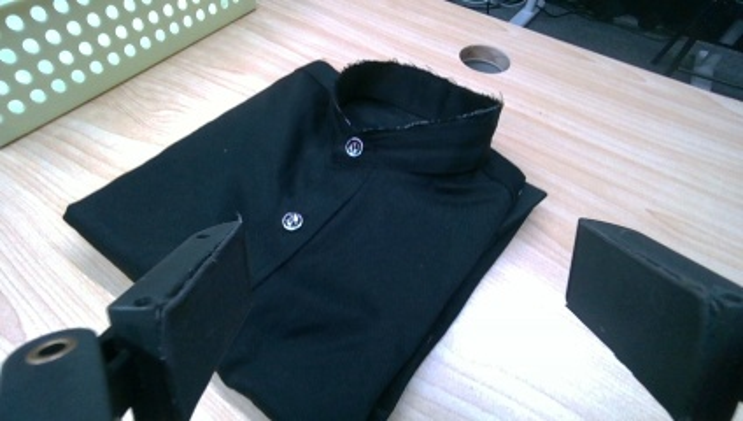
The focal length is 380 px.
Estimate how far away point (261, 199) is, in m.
0.220
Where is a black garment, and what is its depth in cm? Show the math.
Location: (356, 171)
Edge pixels: (233, 110), (446, 328)
Span in the image = √((446 − 233)² + (328 − 110)²) = 305 px
Physical span ≈ 19.5 cm
Depth = focal length × physical span / span in the image = 380 × 19.5 / 305 = 24.3 cm
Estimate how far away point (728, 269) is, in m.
0.244
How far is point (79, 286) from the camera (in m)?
0.210
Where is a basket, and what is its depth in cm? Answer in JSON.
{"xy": [77, 44], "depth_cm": 27.3}
